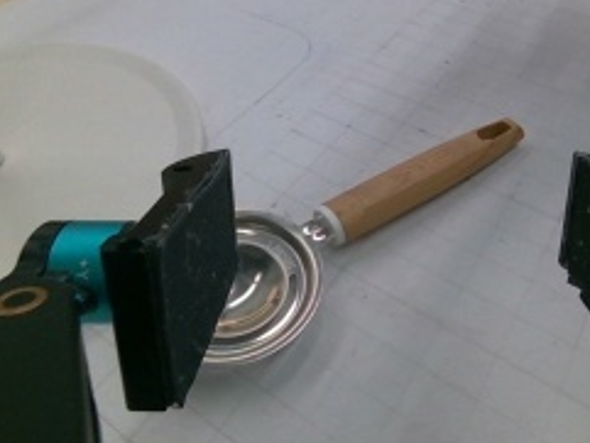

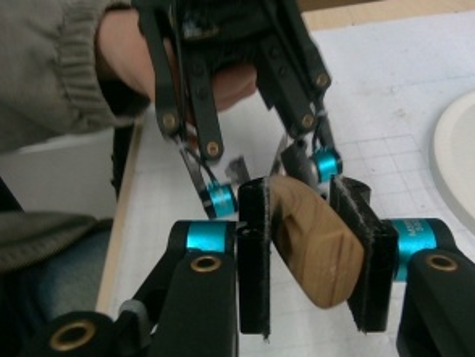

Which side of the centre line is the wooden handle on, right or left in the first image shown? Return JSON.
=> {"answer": "right"}
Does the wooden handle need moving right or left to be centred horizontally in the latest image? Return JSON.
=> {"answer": "left"}
